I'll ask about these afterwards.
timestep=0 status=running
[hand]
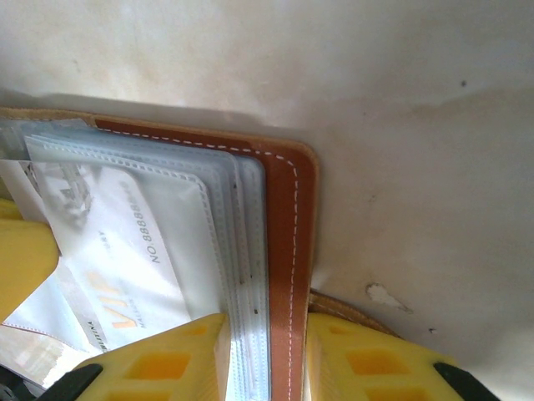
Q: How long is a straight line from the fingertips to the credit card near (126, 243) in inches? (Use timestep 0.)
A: The credit card near (126, 243) is 1.8 inches away.
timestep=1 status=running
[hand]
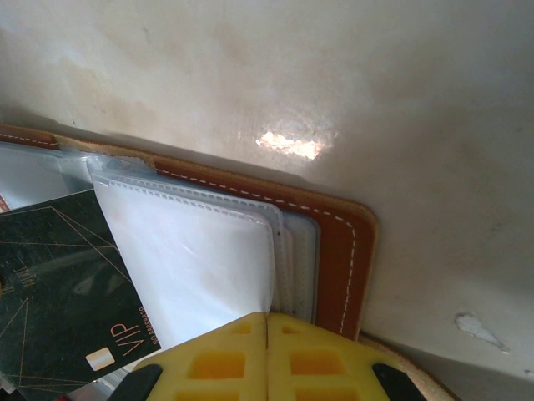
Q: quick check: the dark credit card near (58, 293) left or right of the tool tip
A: Looks like left.
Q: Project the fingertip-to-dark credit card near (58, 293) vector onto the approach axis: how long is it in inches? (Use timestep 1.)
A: Around 0.4 inches forward.
